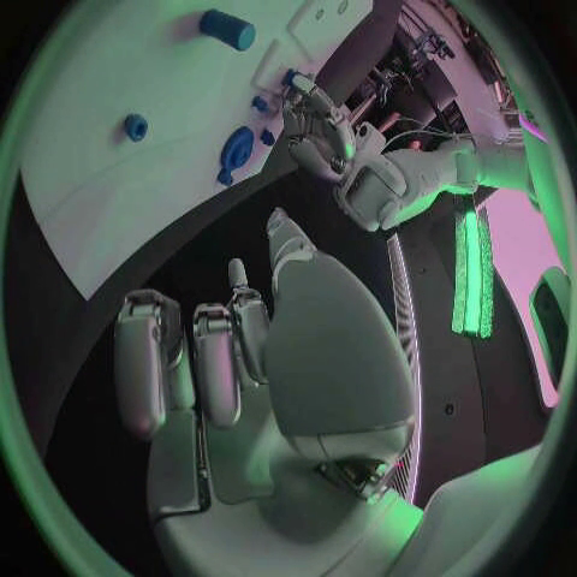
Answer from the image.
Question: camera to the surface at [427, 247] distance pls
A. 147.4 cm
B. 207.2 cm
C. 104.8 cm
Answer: A

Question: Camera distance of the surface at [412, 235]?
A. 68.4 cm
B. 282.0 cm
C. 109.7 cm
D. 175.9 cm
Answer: D

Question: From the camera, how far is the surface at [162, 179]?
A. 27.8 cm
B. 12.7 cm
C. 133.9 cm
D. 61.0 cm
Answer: B

